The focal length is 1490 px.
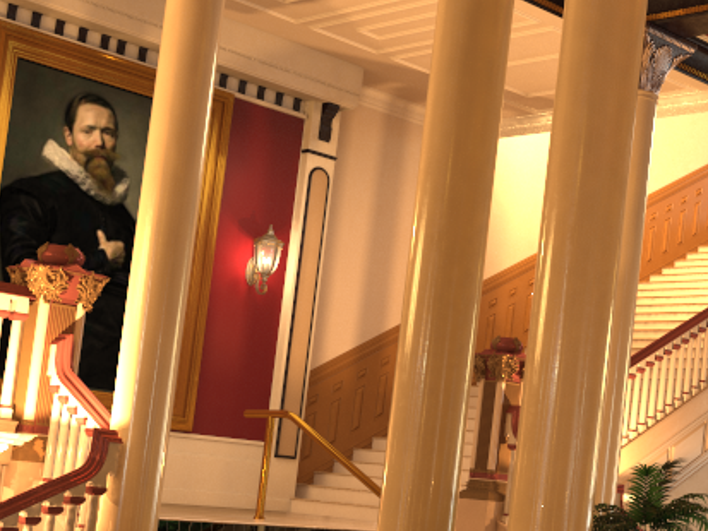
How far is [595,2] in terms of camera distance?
20.6ft

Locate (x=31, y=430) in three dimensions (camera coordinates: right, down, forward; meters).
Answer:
(-2.06, 1.11, 10.39)

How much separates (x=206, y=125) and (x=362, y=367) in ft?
25.1

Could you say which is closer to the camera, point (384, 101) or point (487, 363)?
point (487, 363)

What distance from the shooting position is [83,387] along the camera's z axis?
10.2 meters

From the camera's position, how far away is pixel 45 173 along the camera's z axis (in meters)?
14.6

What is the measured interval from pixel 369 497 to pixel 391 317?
8.74 feet

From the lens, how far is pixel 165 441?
9.54 metres

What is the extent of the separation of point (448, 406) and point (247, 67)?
9399 millimetres

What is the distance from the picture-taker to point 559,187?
20.4 feet

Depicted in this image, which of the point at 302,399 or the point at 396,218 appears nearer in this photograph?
the point at 302,399

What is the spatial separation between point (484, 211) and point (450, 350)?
663 mm

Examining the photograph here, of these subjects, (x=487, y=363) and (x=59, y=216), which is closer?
(x=487, y=363)

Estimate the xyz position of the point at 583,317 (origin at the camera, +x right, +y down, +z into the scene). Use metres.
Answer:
(0.94, 0.21, 6.09)

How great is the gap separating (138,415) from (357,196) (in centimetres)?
806

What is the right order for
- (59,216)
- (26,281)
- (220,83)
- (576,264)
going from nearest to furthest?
(576,264), (26,281), (59,216), (220,83)

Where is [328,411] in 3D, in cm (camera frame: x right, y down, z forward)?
(-25, 163, 1683)

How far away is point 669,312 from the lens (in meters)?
18.3

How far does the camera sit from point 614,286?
6191 mm

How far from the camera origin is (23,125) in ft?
47.6

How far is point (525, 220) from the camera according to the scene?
18.9 meters

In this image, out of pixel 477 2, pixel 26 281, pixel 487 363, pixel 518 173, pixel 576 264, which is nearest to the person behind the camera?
pixel 576 264

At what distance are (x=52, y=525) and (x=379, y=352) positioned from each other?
8.41 metres
